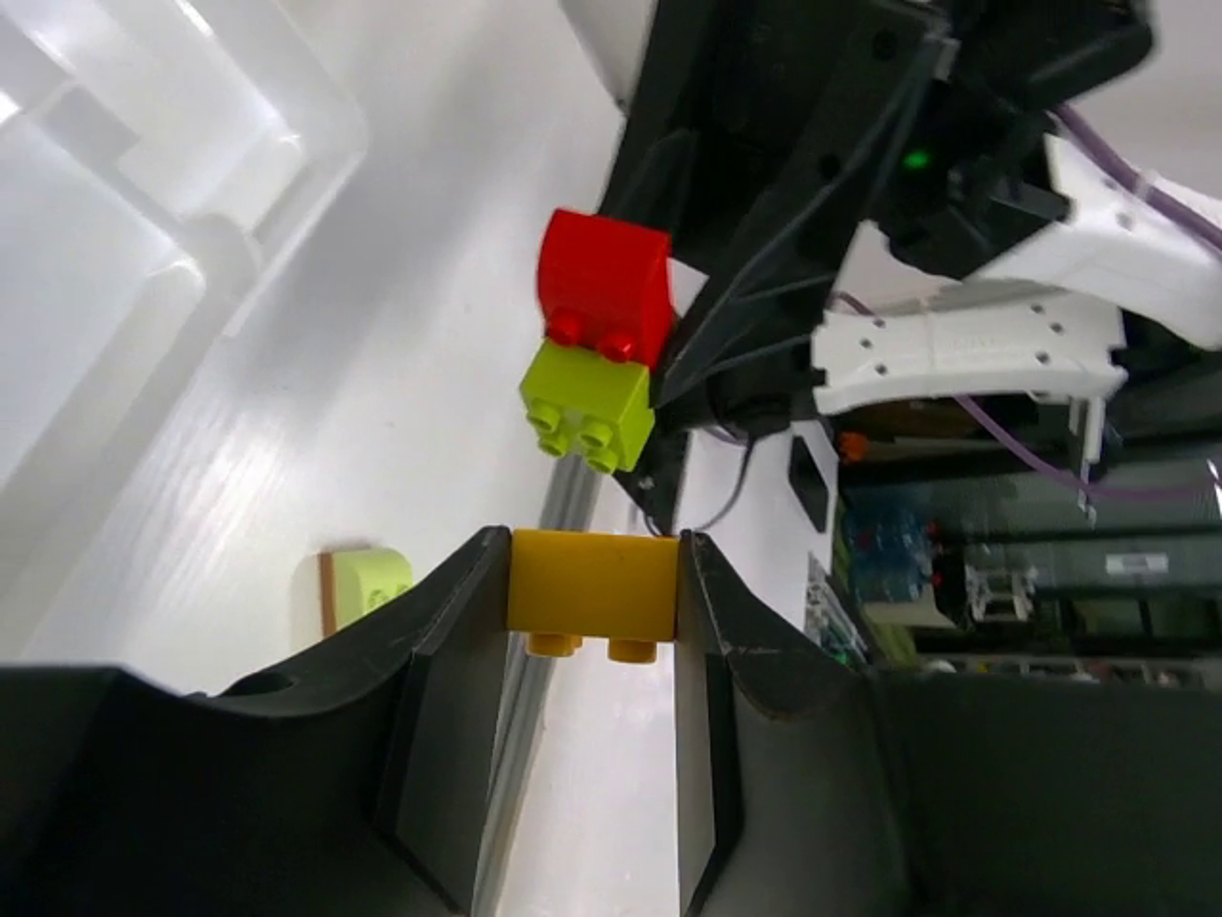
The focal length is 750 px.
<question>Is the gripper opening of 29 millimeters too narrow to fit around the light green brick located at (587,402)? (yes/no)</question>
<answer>Yes.</answer>
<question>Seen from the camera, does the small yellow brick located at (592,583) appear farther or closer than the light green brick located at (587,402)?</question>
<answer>closer</answer>
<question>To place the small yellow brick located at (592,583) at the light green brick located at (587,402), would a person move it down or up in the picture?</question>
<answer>up</answer>
